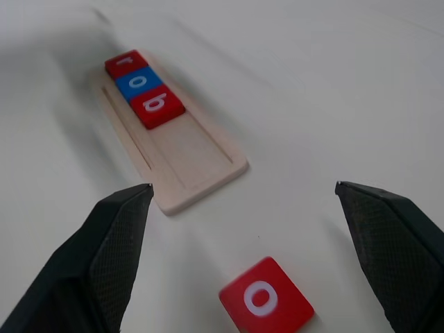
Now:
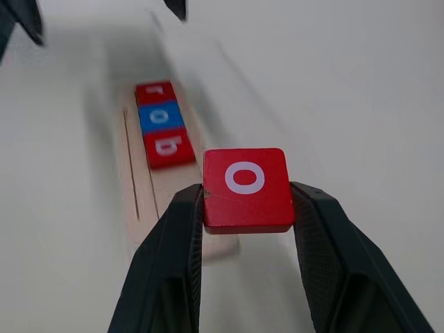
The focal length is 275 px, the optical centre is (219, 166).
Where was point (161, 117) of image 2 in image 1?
[140, 81]
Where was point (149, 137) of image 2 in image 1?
[135, 101]
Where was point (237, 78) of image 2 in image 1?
[197, 33]
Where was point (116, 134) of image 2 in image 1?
[103, 110]
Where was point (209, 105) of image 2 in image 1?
[179, 62]
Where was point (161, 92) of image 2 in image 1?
[131, 61]
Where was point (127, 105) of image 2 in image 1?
[103, 83]
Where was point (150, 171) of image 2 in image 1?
[147, 130]
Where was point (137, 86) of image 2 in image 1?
[106, 62]
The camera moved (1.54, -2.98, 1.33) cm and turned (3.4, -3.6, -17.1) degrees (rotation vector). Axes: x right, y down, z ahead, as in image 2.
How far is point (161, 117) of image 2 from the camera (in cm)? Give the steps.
Same point in image 1: (140, 81)
Lens distortion: small
Corrected for the turn = (140, 81) rotated by (-3.4, 3.6, 17.1) degrees = (184, 83)
Parallax in y = 83 − 117 = -34 px
Pixels from centre = 83 − 166 = -83 px
Depth = (focal length × move down − pixels from centre × move ahead) / parallax = (275 × (-2.98) − (-83) × 1.33) / (-34) = (-819.5 − (-110.39)) / (-34) = -709.11 / (-34) = 20.9 cm
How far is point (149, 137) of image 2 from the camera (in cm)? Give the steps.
Same point in image 1: (135, 101)
Lens distortion: small
Corrected for the turn = (135, 101) rotated by (-3.4, 3.6, 17.1) degrees = (174, 100)
Parallax in y = 100 − 137 = -37 px
Pixels from centre = 100 − 166 = -66 px
Depth = (focal length × move down − pixels from centre × move ahead) / parallax = (275 × (-2.98) − (-66) × 1.33) / (-37) = (-819.5 − (-87.78)) / (-37) = -731.72 / (-37) = 19.8 cm
